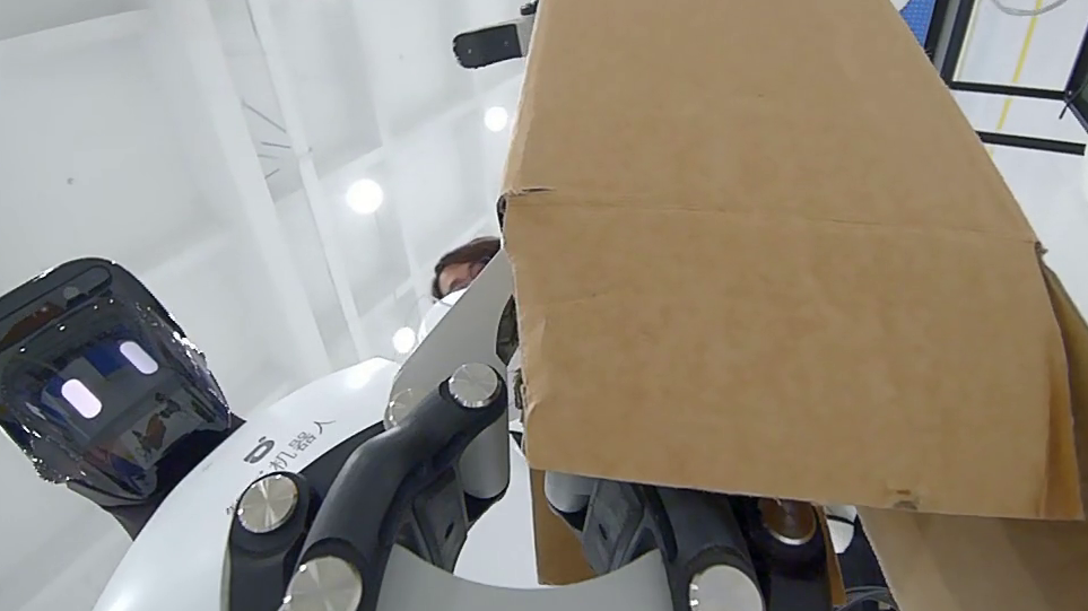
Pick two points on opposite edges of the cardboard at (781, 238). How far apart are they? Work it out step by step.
Physical span: about 7.3 cm
Edge pixels: (504, 225), (1036, 250)
Span in pixels = sqrt((1036 - 504)^2 + (250 - 225)^2) = 533 px
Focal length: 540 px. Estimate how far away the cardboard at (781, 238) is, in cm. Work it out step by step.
Distance from the camera = focal length * physical span / span in pixels = 540 * 7.3 / 533 = 7.4 cm
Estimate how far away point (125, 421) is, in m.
0.449
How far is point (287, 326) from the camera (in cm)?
379.1
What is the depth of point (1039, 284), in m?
0.066
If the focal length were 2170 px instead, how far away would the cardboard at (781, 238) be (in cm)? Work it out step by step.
Distance from the camera = focal length * physical span / span in pixels = 2170 * 7.3 / 533 = 29.7 cm
